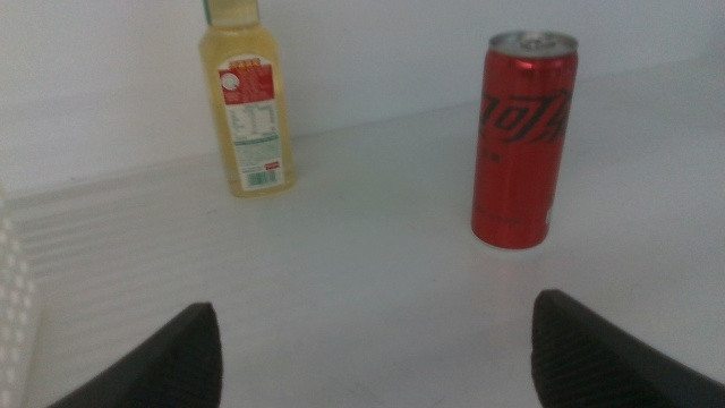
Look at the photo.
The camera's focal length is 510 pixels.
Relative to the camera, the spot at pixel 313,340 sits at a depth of 32 cm.
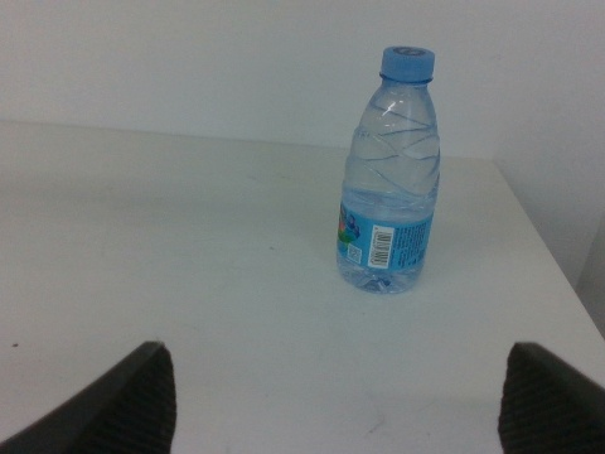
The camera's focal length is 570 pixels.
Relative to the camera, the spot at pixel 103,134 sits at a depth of 62 cm.
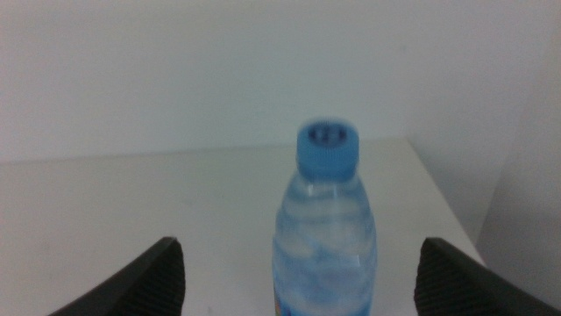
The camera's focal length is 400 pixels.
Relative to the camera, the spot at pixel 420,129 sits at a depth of 50 cm.
